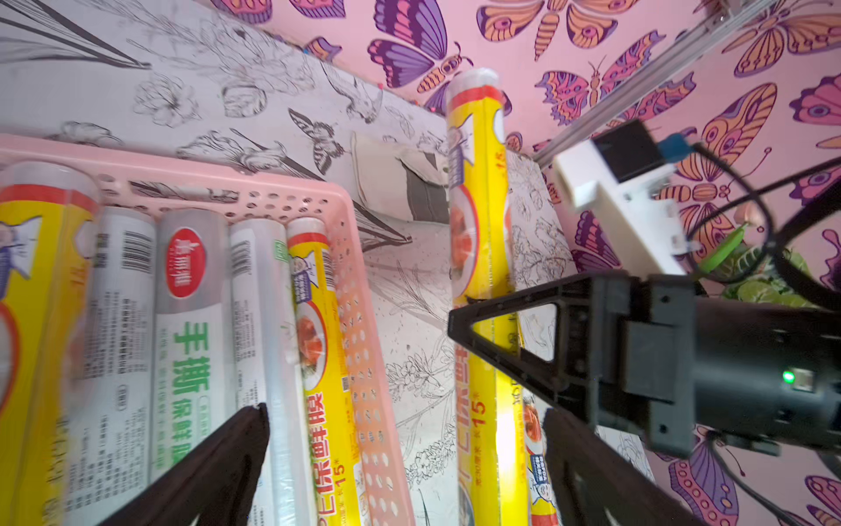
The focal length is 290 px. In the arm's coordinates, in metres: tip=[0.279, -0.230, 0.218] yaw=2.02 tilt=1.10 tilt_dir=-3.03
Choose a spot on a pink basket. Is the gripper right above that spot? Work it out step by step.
Pink basket: at (227, 181)
Going straight down, the gripper lands at: (283, 435)
Gap right in the image ≈ -0.082 m
Gap up in the image ≈ 0.157 m
Image right, in the arm's axes = (cos(yaw), sin(yaw)) = (cos(2.02), sin(2.02)) = (-0.434, 0.901)
Image up, in the arm's axes = (-sin(yaw), cos(yaw)) = (-0.901, -0.434)
Move = gap right * image right + gap up * image up = -0.082 * (-0.434, 0.901) + 0.157 * (-0.901, -0.434) = (-0.106, -0.142) m
New position = tip + move = (0.279, -0.230) + (-0.106, -0.142) = (0.173, -0.372) m
Distance to move = sqrt((-0.106)^2 + (-0.142)^2) = 0.177 m
Lined up (within 0.02 m)? 0.177 >= 0.02, so no
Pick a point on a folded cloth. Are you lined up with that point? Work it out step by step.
Folded cloth: at (401, 181)
Going straight down, the gripper lands at: (283, 435)
Gap right in the image ≈ 0.113 m
Gap up in the image ≈ 0.311 m
Image right, in the arm's axes = (cos(yaw), sin(yaw)) = (cos(2.02), sin(2.02)) = (-0.434, 0.901)
Image up, in the arm's axes = (-sin(yaw), cos(yaw)) = (-0.901, -0.434)
Move = gap right * image right + gap up * image up = 0.113 * (-0.434, 0.901) + 0.311 * (-0.901, -0.434) = (-0.329, -0.033) m
New position = tip + move = (0.279, -0.230) + (-0.329, -0.033) = (-0.050, -0.263) m
Distance to move = sqrt((-0.329)^2 + (-0.033)^2) = 0.331 m
Lined up (within 0.02 m)? 0.331 >= 0.02, so no
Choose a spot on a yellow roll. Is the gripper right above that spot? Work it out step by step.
Yellow roll: at (478, 205)
Going straight down, the gripper lands at: (283, 435)
Gap right in the image ≈ 0.060 m
Gap up in the image ≈ 0.119 m
Image right, in the arm's axes = (cos(yaw), sin(yaw)) = (cos(2.02), sin(2.02)) = (-0.434, 0.901)
Image up, in the arm's axes = (-sin(yaw), cos(yaw)) = (-0.901, -0.434)
Move = gap right * image right + gap up * image up = 0.060 * (-0.434, 0.901) + 0.119 * (-0.901, -0.434) = (-0.133, 0.002) m
New position = tip + move = (0.279, -0.230) + (-0.133, 0.002) = (0.146, -0.228) m
Distance to move = sqrt((-0.133)^2 + 0.002^2) = 0.133 m
Lined up (within 0.02 m)? 0.133 >= 0.02, so no
